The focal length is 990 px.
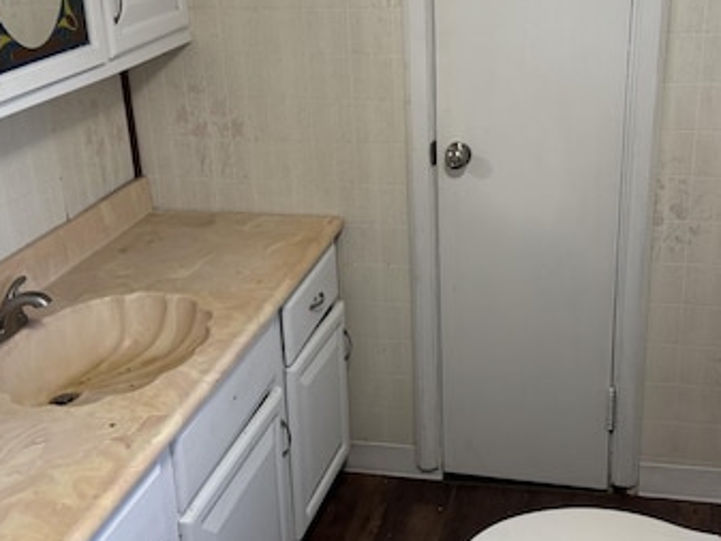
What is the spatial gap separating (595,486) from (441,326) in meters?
0.61

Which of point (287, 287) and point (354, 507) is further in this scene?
point (354, 507)

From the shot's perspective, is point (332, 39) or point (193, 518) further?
point (332, 39)

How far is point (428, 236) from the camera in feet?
8.06

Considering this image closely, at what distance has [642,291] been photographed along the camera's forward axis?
2398 millimetres

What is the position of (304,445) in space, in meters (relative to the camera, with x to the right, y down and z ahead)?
(-0.13, 0.41, 2.32)

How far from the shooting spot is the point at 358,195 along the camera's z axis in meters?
2.48

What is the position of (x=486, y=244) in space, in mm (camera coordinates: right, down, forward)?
(312, -64, 2441)

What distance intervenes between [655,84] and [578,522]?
3.21 ft

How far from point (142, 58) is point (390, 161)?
638 millimetres

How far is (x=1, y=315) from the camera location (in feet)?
6.17

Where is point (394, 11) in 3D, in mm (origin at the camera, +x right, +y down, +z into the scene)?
(80, -598, 2277)

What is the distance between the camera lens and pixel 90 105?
234 cm

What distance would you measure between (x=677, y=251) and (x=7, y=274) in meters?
1.50

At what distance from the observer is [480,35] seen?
7.39 feet

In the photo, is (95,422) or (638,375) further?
(638,375)

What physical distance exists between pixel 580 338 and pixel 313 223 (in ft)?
2.39

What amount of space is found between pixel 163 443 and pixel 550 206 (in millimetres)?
1191

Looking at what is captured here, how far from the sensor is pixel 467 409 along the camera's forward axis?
104 inches

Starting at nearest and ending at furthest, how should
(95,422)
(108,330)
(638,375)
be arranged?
(95,422) → (108,330) → (638,375)

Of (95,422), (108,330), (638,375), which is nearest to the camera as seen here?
(95,422)

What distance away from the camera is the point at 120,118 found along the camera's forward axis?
97.4 inches

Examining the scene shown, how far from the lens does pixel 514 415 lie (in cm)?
260
